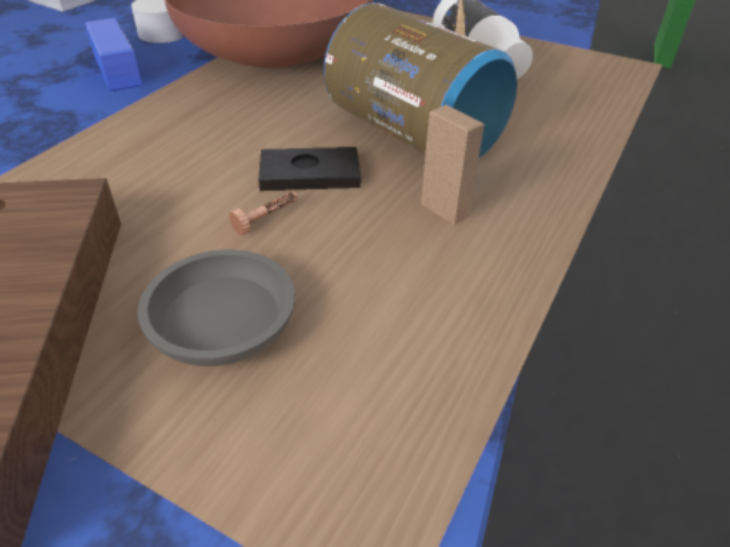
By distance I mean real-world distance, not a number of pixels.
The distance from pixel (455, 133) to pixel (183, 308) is 162 millimetres.
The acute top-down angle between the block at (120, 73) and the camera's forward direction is 28°.
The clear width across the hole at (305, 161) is 18 millimetres.
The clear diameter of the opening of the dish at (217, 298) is 62 millimetres.
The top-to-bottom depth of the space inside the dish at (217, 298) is 11 millimetres.
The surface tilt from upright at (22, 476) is 0°.
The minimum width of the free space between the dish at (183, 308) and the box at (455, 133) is 103 millimetres.
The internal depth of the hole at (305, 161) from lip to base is 3 millimetres.
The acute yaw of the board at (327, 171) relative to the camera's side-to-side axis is 5°.
